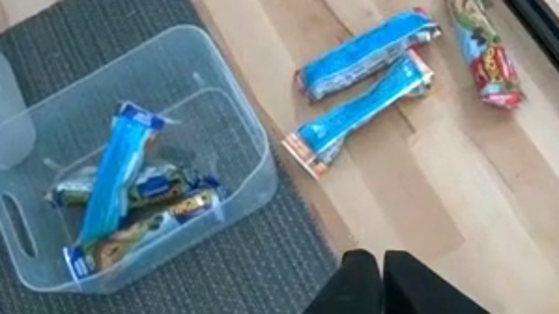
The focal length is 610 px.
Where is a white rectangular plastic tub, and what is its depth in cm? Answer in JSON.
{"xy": [172, 77], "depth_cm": 50.7}
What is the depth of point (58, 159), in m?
0.513
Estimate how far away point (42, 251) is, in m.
0.458
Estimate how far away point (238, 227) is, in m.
0.492
